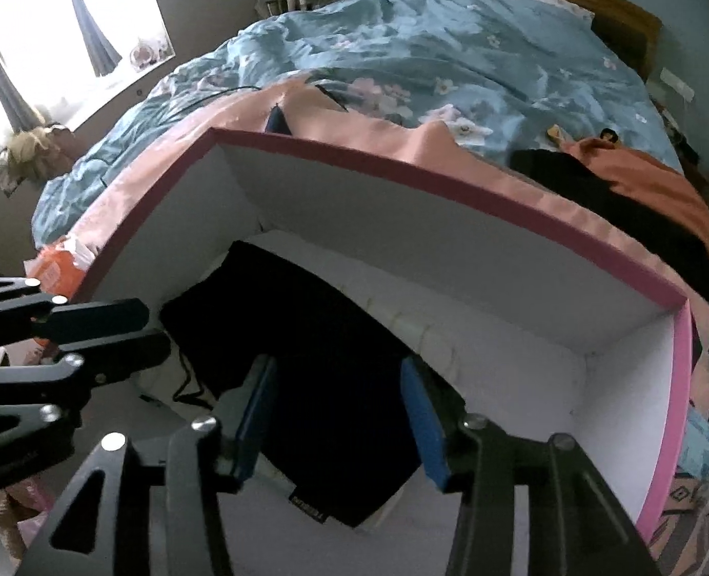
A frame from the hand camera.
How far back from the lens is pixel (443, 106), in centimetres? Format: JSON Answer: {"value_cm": 51.5}
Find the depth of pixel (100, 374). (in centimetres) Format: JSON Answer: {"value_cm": 8.7}
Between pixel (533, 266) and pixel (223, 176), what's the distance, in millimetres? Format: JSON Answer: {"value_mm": 196}
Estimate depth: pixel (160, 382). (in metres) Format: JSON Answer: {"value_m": 0.174}
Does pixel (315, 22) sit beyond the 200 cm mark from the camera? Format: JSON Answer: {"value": false}
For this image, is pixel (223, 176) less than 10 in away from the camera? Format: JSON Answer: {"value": true}
